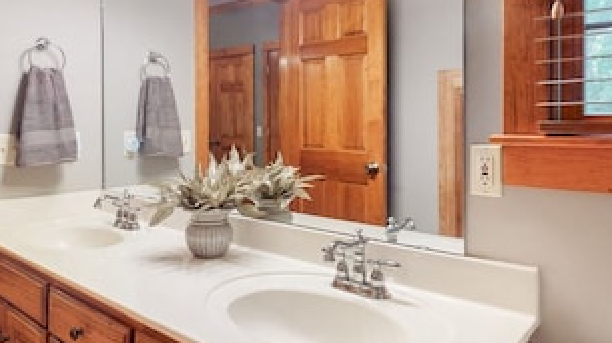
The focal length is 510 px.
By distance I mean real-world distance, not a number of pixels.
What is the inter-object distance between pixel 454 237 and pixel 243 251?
2.06 feet

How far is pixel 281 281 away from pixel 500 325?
1.63 ft

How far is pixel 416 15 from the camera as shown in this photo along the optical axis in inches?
49.9

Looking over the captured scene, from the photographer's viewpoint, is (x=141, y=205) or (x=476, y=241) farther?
(x=141, y=205)

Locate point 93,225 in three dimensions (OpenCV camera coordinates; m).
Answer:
(-0.80, 0.20, 1.88)

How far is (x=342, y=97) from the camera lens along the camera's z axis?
4.69ft

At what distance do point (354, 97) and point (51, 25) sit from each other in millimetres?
1312

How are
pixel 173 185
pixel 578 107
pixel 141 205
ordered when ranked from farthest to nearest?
pixel 141 205 > pixel 173 185 > pixel 578 107

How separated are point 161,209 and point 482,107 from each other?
892 millimetres

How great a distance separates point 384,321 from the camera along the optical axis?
1.13 m

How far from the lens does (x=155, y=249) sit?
1540 mm

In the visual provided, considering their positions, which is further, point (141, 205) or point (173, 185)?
point (141, 205)

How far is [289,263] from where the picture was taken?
1.43 meters

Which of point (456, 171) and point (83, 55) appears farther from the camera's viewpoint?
point (83, 55)

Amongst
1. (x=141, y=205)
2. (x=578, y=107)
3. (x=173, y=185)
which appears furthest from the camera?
(x=141, y=205)

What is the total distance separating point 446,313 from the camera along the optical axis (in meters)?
1.09

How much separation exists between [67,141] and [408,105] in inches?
52.8

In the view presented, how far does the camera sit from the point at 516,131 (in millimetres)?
1075

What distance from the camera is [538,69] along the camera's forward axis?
1.05 meters

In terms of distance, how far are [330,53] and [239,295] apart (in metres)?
0.71

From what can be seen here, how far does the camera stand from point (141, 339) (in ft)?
3.50

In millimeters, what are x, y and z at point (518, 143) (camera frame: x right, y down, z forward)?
(422, -61, 1057)

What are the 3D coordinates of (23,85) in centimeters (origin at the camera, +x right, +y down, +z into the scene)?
(-109, -33, 186)
